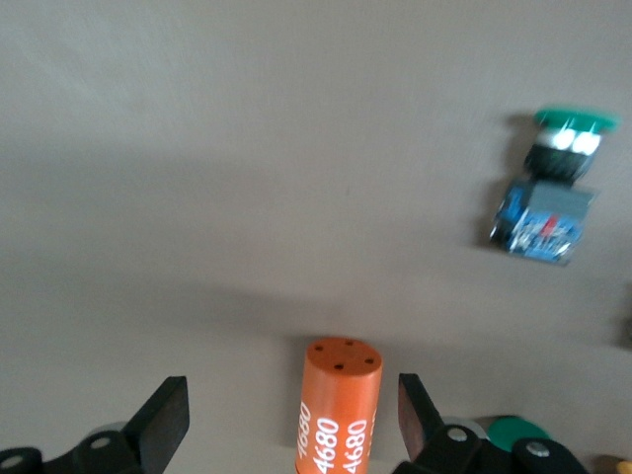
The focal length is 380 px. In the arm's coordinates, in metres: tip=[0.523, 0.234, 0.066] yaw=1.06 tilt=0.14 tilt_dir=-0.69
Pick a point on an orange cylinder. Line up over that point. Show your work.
Orange cylinder: at (343, 367)
Where the gripper would land: (305, 314)
Offset right in the image ≈ 0.022 m
Offset up in the image ≈ -0.017 m
Image right, in the arm's axes = (cos(yaw), sin(yaw)) = (cos(1.06), sin(1.06)) = (0.489, 0.872)
Image up, in the arm's axes = (-sin(yaw), cos(yaw)) = (-0.872, 0.489)
Move = offset right × image right + offset up × image up = 0.022 × (0.489, 0.872) + (-0.017) × (-0.872, 0.489) = (0.026, 0.011) m
New position = tip + move = (0.523, 0.234) + (0.026, 0.011) = (0.549, 0.245) m
Distance to move = √(0.026² + 0.011²) = 0.028 m
Lined up before moving (within 0.02 m)? 0.028 ≥ 0.02, so no
